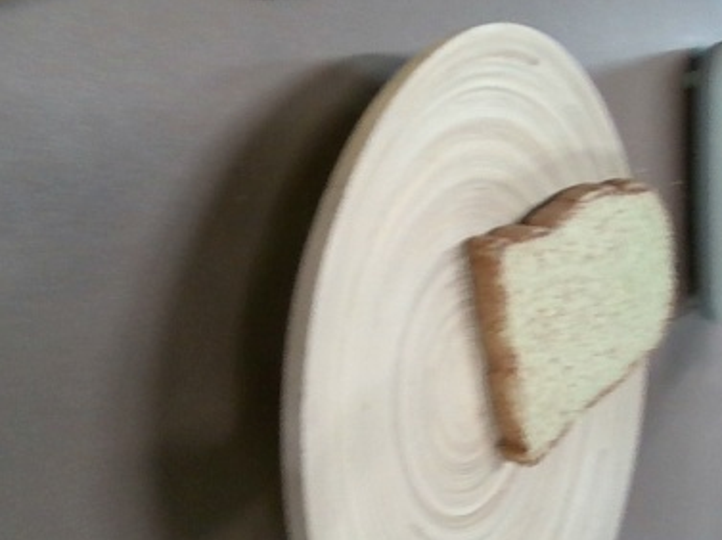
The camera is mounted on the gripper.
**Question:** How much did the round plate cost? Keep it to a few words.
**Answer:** Can't tell from the photo.

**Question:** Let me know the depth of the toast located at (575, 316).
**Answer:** 0.361 m

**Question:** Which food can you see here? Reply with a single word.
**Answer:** Bread

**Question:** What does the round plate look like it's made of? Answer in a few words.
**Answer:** Pale wood or bamboo, it seems.

